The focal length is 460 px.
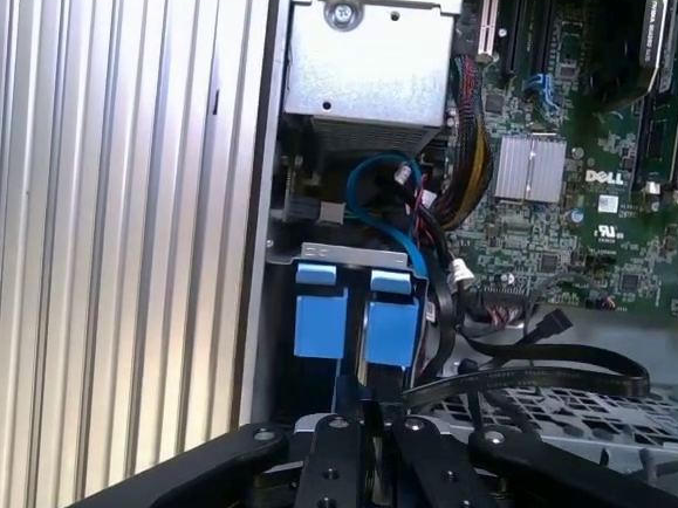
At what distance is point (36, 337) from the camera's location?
355mm

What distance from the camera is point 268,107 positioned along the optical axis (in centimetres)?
17.6

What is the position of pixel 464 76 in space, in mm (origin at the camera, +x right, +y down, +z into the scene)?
(67, -94, 246)

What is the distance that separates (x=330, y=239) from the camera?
0.789 ft

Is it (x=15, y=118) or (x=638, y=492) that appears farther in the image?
(x=15, y=118)

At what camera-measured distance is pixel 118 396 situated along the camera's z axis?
35.7 cm

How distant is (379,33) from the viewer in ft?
0.583

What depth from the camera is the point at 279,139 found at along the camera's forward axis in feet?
0.607

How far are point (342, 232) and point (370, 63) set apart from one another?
0.095 metres

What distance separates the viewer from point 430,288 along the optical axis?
236 mm

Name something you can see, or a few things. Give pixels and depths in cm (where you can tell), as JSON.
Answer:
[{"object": "thin blue cable", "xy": [353, 187]}, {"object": "flat black disk wire", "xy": [539, 378]}, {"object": "grey drive cage", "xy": [339, 253], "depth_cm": 19.3}]

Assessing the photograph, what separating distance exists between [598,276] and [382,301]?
211mm

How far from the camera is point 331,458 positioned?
0.098 m

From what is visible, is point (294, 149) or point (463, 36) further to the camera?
point (463, 36)

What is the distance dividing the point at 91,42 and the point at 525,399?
404mm

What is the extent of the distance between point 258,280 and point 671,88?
29.0cm

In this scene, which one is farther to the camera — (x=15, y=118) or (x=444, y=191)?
(x=15, y=118)

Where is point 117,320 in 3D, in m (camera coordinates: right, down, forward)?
(-0.172, 0.051, 0.355)
